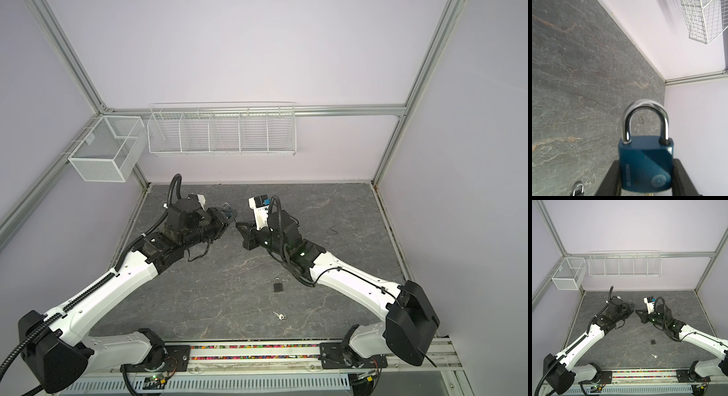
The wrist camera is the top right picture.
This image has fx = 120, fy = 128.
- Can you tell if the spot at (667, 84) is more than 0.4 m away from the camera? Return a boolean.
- true
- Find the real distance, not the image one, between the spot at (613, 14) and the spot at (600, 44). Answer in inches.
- roughly 5.8 in
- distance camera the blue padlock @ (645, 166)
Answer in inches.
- roughly 3.1 in
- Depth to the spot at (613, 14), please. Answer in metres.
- roughly 0.477 m
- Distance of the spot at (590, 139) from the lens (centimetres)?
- roughly 36.9 cm
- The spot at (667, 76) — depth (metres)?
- roughly 0.829 m
